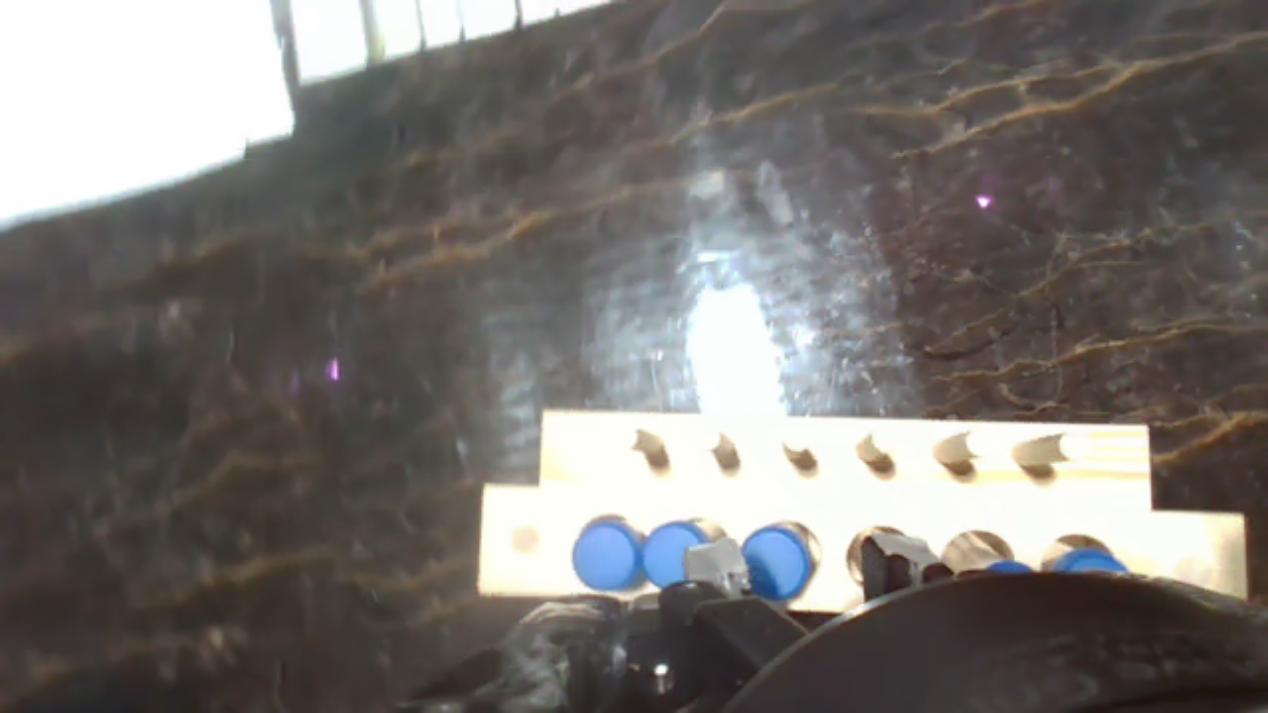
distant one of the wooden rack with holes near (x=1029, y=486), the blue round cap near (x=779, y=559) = the wooden rack with holes
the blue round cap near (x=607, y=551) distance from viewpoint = 0.267 m
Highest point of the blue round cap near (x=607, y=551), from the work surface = 0.111 m
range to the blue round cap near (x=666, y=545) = 0.265 m
